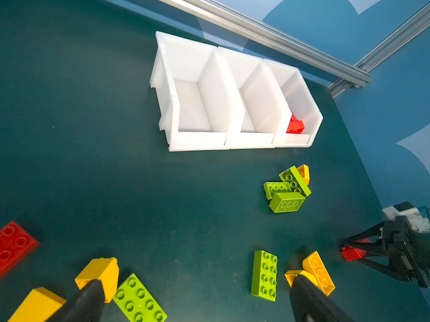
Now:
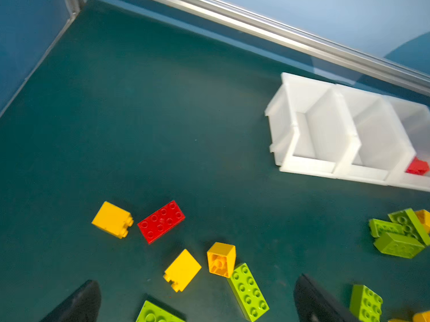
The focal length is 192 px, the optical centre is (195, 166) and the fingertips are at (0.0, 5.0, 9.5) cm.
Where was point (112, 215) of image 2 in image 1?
out of view
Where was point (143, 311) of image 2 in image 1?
out of view
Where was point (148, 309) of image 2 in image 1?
out of view
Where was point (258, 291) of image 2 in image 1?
[151, 301]
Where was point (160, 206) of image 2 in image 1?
out of view
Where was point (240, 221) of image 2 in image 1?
[127, 222]
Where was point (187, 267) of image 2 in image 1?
[36, 313]
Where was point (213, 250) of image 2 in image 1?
[83, 274]
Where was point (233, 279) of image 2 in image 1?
[116, 300]
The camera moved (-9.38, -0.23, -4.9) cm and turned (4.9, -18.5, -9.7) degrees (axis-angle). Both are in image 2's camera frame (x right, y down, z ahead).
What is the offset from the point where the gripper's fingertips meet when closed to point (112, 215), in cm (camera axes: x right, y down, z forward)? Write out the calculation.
In image 1: out of view, so can't triangulate
Estimated depth ≈ 26.1 cm
Right of the camera ≈ -11.4 cm
Down from the camera ≈ 6.2 cm
Offset = (right, down, depth) - fingertips = (-11.4, 6.2, 26.1) - (0.0, 5.0, 9.5) = (-11.4, 1.2, 16.6) cm
Is that point where the fingertips would close? no
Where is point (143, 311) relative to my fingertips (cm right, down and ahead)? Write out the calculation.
In image 1: out of view, so can't triangulate
Estimated depth ≈ 24.0 cm
Right of the camera ≈ -6.5 cm
Down from the camera ≈ 17.0 cm
Offset = (right, down, depth) - fingertips = (-6.5, 17.0, 24.0) - (0.0, 5.0, 9.5) = (-6.5, 12.0, 14.5) cm
Is that point where the fingertips would close? no
